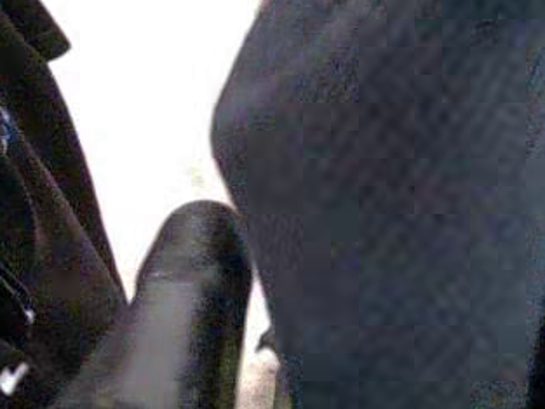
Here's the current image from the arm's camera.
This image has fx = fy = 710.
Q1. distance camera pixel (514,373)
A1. Approximately 63 millimeters.

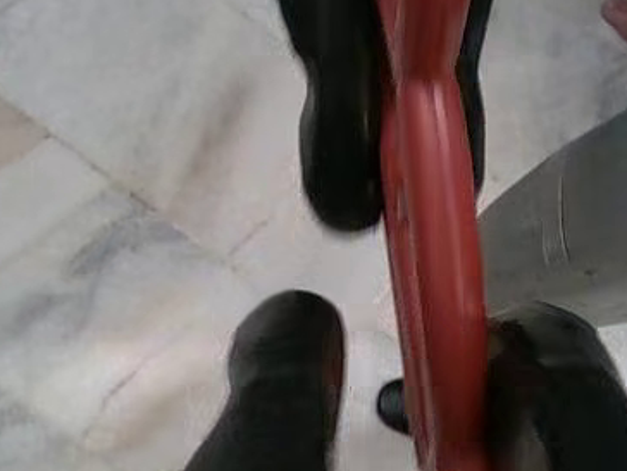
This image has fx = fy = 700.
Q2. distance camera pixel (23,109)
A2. Approximately 1002 millimeters.

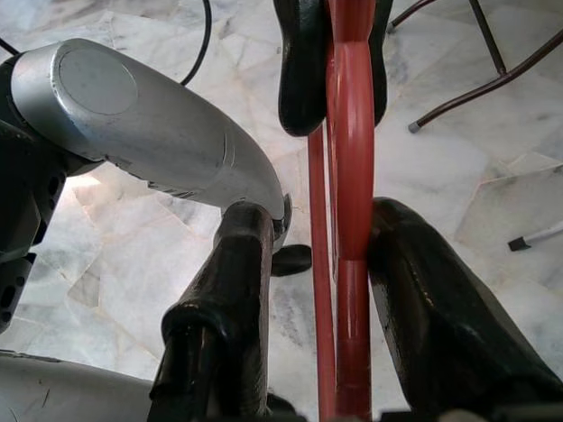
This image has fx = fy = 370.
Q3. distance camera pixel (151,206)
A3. Approximately 987 millimeters.

